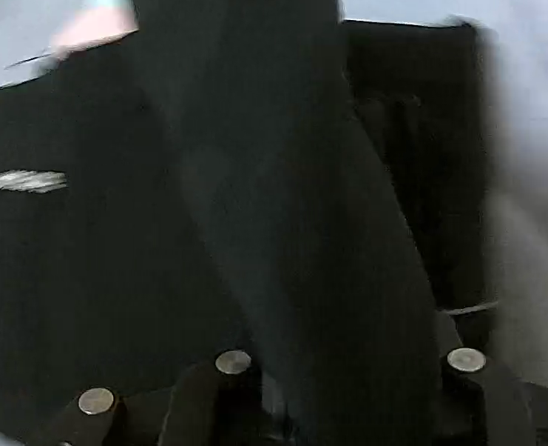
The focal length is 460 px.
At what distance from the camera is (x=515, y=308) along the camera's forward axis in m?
0.18

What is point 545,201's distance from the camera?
0.585ft

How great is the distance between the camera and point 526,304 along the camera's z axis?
17.5cm

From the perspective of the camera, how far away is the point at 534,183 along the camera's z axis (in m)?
0.18

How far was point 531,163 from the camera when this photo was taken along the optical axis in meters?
0.18

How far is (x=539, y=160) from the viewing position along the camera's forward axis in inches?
7.17

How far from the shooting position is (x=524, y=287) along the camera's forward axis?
0.580 feet

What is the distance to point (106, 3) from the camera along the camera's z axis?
361mm

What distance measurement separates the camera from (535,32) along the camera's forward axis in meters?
0.19
